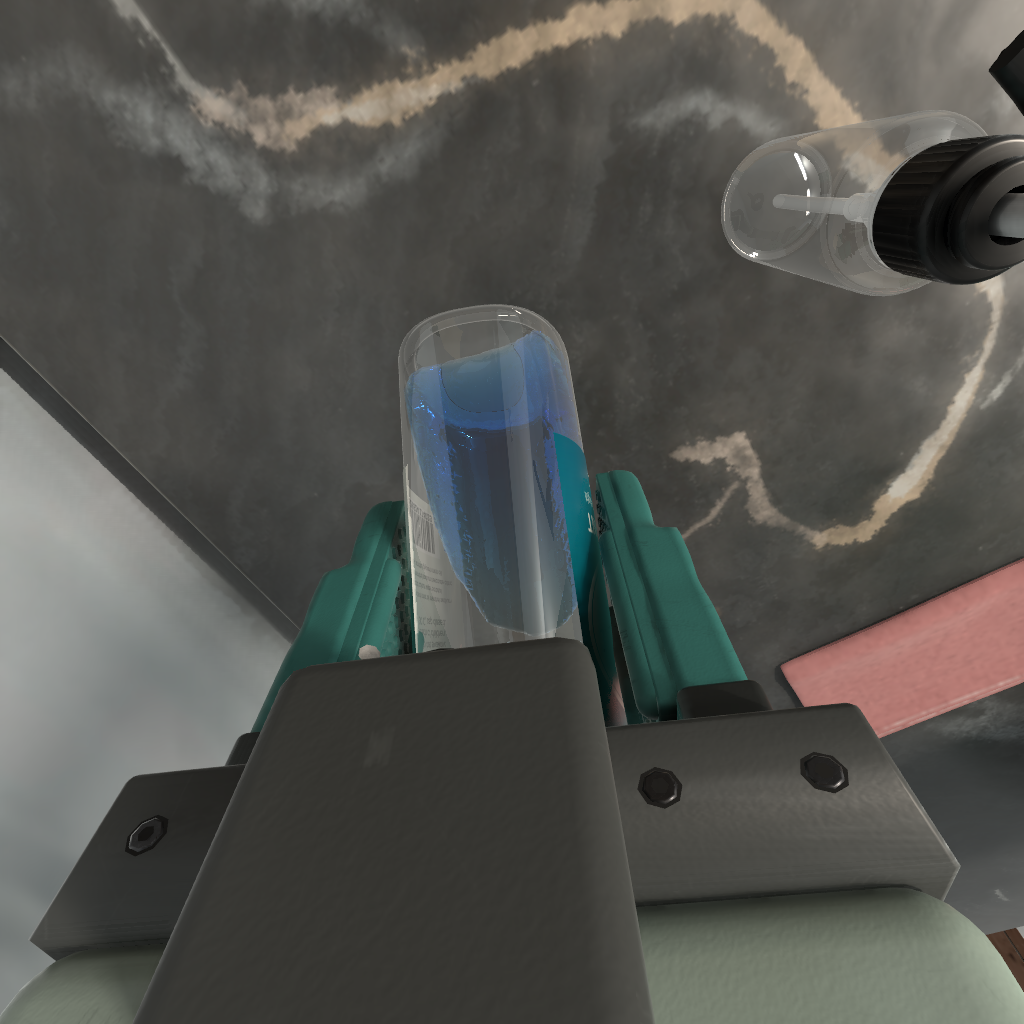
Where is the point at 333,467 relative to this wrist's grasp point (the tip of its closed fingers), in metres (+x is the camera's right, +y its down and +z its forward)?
(-0.080, -0.025, 0.102)

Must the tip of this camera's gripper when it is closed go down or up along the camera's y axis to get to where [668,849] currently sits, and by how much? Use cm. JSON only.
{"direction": "down", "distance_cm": 3.0}

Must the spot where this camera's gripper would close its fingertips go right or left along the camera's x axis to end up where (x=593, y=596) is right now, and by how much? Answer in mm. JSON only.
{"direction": "right", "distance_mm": 19}

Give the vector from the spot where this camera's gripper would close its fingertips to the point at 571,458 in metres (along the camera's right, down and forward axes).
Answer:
(0.015, -0.017, -0.029)

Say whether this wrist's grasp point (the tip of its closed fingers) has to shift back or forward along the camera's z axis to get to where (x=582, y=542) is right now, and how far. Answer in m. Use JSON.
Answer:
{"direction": "back", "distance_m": 0.035}

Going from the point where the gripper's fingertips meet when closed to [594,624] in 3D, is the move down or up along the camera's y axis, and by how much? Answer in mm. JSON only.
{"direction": "down", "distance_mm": 19}

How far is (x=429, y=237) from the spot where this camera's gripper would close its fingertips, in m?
0.125

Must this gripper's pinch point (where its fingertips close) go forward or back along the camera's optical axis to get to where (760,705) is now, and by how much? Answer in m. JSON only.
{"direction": "back", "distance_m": 0.078}

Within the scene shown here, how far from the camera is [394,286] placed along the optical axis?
0.222 m

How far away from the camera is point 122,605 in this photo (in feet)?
0.884

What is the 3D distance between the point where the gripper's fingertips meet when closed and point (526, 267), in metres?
0.116

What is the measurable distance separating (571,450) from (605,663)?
0.047m

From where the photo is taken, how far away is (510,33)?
0.603 ft

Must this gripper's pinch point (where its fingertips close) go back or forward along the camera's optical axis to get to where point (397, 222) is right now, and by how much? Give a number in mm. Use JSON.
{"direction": "forward", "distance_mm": 53}

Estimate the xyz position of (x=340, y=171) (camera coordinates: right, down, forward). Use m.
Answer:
(-0.061, -0.122, 0.203)

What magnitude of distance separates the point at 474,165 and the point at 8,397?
0.243 meters

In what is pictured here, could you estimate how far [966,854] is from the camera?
0.413 m

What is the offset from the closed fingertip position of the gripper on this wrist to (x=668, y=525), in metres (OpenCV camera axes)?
(0.077, 0.002, 0.117)

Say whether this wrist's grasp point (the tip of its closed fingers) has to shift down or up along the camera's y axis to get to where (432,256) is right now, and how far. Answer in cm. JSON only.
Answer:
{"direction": "up", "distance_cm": 10.2}
